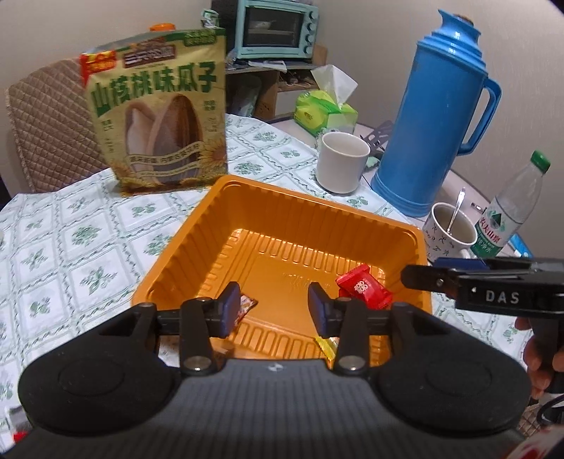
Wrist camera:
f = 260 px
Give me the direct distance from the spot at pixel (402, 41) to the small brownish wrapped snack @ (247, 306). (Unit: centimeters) 112.7 cm
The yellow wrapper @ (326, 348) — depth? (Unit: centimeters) 24.7 cm
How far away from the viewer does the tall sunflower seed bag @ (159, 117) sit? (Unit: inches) 12.1 in
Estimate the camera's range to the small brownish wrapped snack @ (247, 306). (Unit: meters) 0.271 m
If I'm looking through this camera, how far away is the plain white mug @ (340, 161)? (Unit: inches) 15.6 in
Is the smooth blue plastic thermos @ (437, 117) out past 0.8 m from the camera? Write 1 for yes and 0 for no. 0
